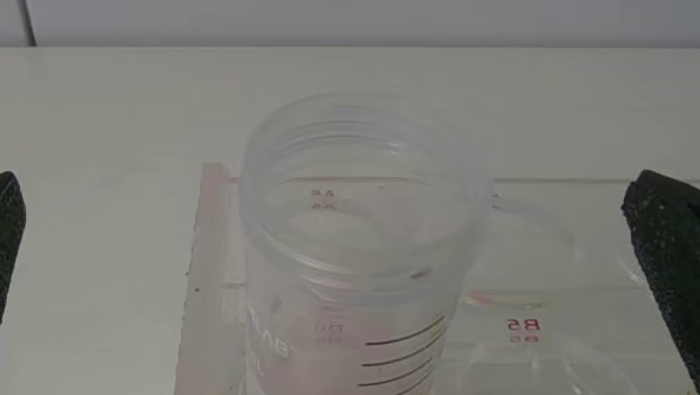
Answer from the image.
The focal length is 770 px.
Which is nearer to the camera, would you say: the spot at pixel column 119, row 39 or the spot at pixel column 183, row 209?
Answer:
spot at pixel column 183, row 209
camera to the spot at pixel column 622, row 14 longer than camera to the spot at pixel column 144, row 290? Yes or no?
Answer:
yes
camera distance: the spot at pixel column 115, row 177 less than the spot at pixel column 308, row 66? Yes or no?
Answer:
yes
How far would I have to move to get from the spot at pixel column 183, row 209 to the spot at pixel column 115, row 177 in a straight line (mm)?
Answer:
32
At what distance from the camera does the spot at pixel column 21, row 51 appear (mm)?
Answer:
342
